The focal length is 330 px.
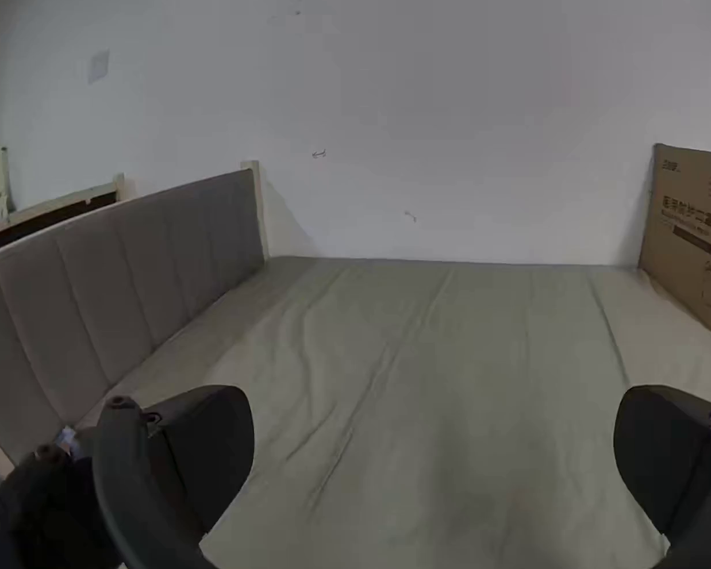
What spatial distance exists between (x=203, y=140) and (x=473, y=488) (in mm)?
1435

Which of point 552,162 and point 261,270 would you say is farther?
point 261,270

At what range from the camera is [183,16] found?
3.259 ft

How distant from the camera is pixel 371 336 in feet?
2.492

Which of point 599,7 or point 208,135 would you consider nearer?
point 599,7

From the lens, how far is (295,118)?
1075 mm

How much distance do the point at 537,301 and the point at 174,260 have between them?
0.995m

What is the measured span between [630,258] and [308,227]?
127.7 centimetres

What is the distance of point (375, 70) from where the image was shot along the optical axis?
93.1cm

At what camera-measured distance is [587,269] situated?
962 mm

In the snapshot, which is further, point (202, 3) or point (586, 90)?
point (202, 3)

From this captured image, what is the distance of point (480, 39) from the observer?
0.792 m

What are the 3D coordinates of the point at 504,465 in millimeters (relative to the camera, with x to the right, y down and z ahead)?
(202, 279, 409)

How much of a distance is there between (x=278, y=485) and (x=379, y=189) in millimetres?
947

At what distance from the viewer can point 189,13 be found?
981 millimetres

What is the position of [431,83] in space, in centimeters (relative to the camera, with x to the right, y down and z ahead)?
(22.4, -65.2, 90.2)

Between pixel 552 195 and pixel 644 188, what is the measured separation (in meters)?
0.391

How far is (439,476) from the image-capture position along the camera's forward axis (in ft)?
1.368

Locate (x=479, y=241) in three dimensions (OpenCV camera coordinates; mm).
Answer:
(435, -148, 1092)

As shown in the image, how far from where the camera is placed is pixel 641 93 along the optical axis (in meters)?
0.683

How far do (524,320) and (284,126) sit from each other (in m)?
1.026
